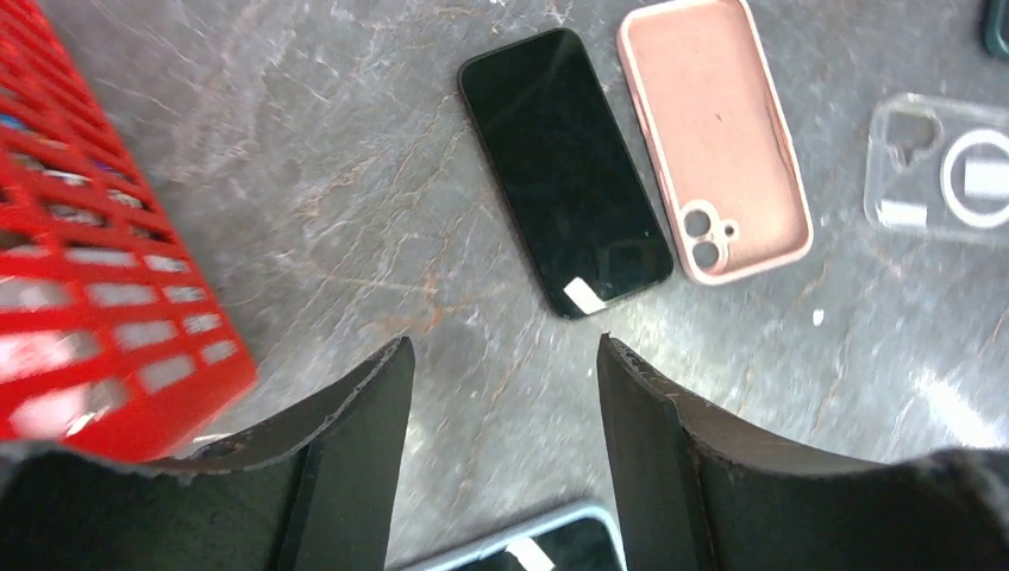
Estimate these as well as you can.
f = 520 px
Guess the length of the black phone at <547, 131>. [centimeters] Number only. Answer: 14.5
In this picture, how far from the camera is the black phone at <547, 131> (centimeters)? Number only. Answer: 27.0
Quick check: the black phone at <547, 131> wider than 9.5 centimeters? Return a boolean. Answer: False
At what distance from the camera does the case at <688, 42> appear (centimeters)? Number only. Answer: 28.3
